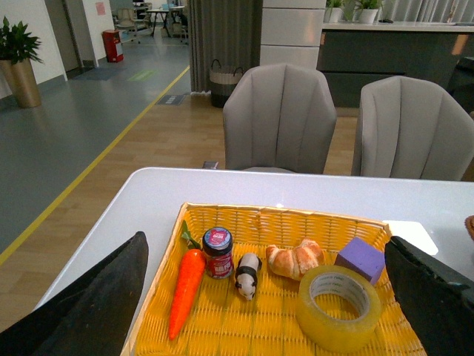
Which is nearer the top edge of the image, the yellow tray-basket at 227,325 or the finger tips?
the finger tips
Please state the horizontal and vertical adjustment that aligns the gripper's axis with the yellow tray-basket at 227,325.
2.1 centimetres to the left, 32.1 centimetres down
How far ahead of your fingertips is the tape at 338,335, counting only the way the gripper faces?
14.8 centimetres
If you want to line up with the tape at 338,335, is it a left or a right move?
right
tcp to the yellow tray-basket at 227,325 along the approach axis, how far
18.6 centimetres
